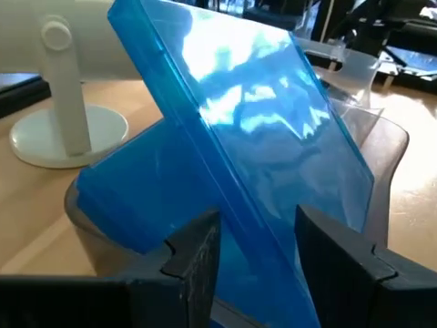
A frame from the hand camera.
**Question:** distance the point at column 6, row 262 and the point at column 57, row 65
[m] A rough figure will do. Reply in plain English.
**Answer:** 0.13 meters or so.

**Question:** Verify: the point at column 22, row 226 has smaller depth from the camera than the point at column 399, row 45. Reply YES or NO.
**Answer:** YES

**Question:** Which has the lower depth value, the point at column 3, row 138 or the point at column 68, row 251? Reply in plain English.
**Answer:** The nearer one is the point at column 68, row 251.

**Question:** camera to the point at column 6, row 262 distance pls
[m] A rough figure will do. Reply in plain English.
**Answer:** About 0.18 meters.

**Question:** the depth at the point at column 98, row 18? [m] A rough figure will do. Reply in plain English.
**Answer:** Roughly 0.20 meters from the viewpoint.

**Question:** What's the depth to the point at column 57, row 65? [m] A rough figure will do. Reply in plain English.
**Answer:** Around 0.20 meters.

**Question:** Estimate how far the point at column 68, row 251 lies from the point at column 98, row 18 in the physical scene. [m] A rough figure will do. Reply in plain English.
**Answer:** Best guess: 0.16 meters.

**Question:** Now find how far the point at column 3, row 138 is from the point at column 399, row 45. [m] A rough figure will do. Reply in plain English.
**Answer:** It's about 0.91 meters.

